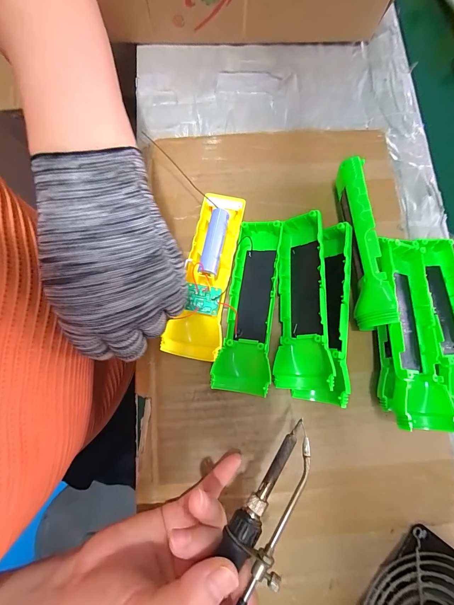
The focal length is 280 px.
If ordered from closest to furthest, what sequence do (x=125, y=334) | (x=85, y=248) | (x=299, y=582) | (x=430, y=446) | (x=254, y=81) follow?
(x=85, y=248) → (x=125, y=334) → (x=299, y=582) → (x=430, y=446) → (x=254, y=81)

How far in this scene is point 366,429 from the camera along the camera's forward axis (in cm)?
25.4

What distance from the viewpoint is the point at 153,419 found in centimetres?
25.4

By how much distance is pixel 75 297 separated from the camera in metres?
0.157

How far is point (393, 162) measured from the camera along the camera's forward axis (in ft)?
1.025

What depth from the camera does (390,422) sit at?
25.6 cm

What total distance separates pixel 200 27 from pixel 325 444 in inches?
18.56

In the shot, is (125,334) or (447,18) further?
(447,18)

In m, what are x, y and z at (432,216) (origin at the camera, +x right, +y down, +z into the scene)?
(0.226, -0.095, 0.305)

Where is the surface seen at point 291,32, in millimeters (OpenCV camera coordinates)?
(76, -319, 328)

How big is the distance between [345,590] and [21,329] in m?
0.327

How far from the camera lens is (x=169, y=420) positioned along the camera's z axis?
25.3 centimetres

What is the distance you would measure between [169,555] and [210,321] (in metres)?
0.181

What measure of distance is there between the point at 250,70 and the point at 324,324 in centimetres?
32.2

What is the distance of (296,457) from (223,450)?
2.56 inches

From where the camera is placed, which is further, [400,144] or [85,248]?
[400,144]

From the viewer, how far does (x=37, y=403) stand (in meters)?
0.198

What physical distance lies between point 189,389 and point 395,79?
1.409 ft

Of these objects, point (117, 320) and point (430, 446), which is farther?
point (430, 446)

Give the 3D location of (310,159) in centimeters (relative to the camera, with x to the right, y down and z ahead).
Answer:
(9.3, -15.9, 30.9)

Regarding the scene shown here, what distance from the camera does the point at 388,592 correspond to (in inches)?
8.47

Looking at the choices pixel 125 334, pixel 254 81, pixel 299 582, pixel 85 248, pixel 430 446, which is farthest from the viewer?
pixel 254 81

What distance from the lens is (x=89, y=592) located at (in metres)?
0.172
